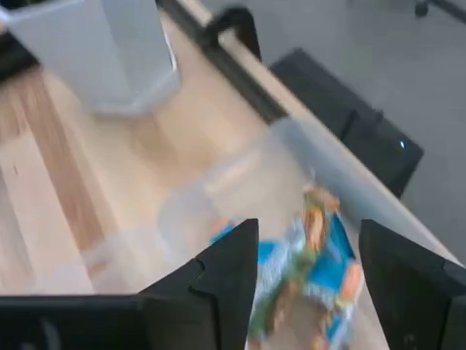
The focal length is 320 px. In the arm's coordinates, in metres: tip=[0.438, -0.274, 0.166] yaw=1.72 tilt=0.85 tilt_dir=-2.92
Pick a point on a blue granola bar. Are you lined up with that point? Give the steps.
Blue granola bar: pixel (328, 275)
Where the gripper would land if it went straight down: (309, 289)
Offset right in the picture ~ 0.014 m
Offset up in the picture ~ 0.009 m
Picture right, in the arm's axes = (cos(yaw), sin(yaw)) = (cos(1.72), sin(1.72)) = (-0.149, 0.989)
Picture up, in the arm's axes = (-sin(yaw), cos(yaw)) = (-0.989, -0.149)
Move = offset right * picture right + offset up * picture up = 0.014 * (-0.149, 0.989) + 0.009 * (-0.989, -0.149) = (-0.011, 0.013) m
Goal = tip + move = (0.438, -0.274) + (-0.011, 0.013) = (0.427, -0.261) m
Length of the move = sqrt((-0.011)**2 + 0.013**2) = 0.017 m
Lined up (within 0.02 m)? 0.017 < 0.02, so yes
